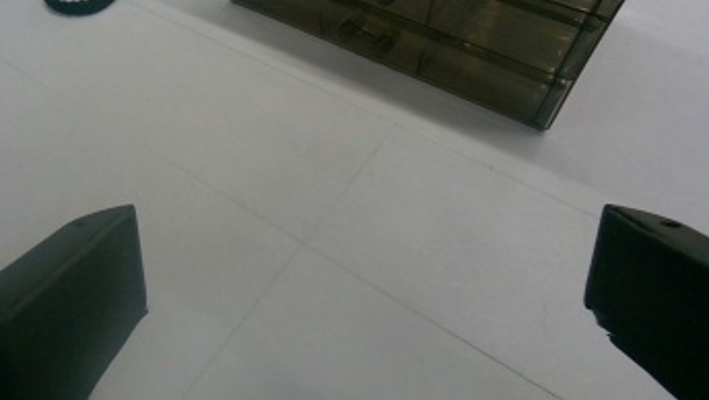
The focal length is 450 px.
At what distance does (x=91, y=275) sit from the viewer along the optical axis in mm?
69

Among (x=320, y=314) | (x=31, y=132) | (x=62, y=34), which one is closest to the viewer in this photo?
(x=320, y=314)

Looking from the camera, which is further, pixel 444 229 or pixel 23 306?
pixel 444 229

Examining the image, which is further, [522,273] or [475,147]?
[475,147]

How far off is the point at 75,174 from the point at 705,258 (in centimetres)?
26.0

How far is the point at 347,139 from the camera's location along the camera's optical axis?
0.253 meters

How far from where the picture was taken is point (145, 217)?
21.9cm

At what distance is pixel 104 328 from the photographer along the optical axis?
7.3 centimetres

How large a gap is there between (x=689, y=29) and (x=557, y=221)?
202 mm

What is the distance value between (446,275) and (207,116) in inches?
6.32

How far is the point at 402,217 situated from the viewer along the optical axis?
227 mm

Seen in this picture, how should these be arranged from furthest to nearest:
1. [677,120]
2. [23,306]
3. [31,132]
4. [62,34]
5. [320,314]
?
[62,34], [677,120], [31,132], [320,314], [23,306]

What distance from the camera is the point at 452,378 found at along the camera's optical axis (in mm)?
187

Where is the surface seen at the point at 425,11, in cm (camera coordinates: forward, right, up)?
(24.5, 3.8, 10.3)

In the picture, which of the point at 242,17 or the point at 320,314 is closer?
the point at 320,314

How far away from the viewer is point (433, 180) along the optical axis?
0.791 ft

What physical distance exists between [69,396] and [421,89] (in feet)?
0.814

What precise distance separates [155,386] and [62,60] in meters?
0.225

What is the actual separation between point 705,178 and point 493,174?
0.113 metres

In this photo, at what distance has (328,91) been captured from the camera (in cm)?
27.3

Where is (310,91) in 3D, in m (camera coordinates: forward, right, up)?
(0.272, -0.027, 0.066)

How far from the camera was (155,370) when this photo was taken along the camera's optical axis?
0.181 metres

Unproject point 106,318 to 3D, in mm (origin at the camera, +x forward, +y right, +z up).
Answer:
(73, -42, -20)
